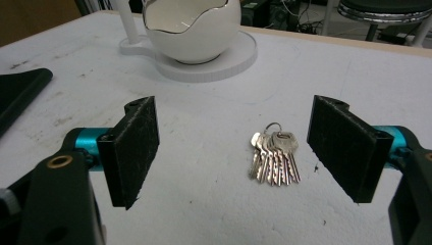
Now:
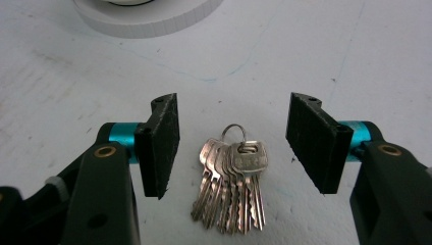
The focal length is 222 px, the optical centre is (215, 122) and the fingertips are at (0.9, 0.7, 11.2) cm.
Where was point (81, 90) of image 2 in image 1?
[163, 110]
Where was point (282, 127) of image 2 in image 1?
[304, 131]
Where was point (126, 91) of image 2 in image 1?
[195, 110]
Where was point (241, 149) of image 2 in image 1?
[279, 135]
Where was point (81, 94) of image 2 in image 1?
[164, 112]
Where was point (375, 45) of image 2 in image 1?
[361, 83]
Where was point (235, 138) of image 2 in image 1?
[275, 130]
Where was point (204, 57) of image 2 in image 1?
[245, 92]
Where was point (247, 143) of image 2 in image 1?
[282, 132]
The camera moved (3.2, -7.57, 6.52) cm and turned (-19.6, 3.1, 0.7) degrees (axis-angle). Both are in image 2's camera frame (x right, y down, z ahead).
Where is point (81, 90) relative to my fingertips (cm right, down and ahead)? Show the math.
In image 1: (163, 110)
Lens distortion: small
With the camera's turn undone = (163, 110) rotated by (19.6, -3.1, -0.7) degrees = (145, 29)
Parallax in x = 145 - 81 = 64 px
Pixels from centre = 145 - 215 = -70 px
Depth = (focal length * move right - pixels from centre * move ahead) / parallax = (222 * 3.2 - (-70) * 6.52) / 64 = (710.4 - (-456.4)) / 64 = 1166.8 / 64 = 18.2 cm
Right of the camera ~ -11.1 cm
Down from the camera ~ -2.6 cm
Offset = (right, down, depth) - fingertips = (-11.1, -2.6, 18.2) - (0.9, 0.7, 11.2) = (-12.0, -3.3, 7.0) cm
Between the fingers? no
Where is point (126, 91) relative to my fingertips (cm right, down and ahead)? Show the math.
In image 1: (195, 110)
Lens distortion: small
With the camera's turn undone = (195, 110) rotated by (19.6, -3.1, -0.7) degrees = (180, 29)
Parallax in y = 29 - 91 = -62 px
Pixels from centre = 29 - 122 = -93 px
Depth = (focal length * move down - pixels from centre * move ahead) / parallax = (222 * (-7.57) - (-93) * 6.52) / (-62) = (-1680.54 - (-606.36)) / (-62) = -1074.18 / (-62) = 17.3 cm
Right of the camera = (x - centre x) * depth / focal length = (126 - 215) * 17.3 / 222 = -6.9 cm
Down from the camera = (y - centre y) * depth / focal length = (91 - 122) * 17.3 / 222 = -2.4 cm
Offset = (right, down, depth) - fingertips = (-6.9, -2.4, 17.3) - (0.9, 0.7, 11.2) = (-7.8, -3.1, 6.1) cm
Between the fingers? no
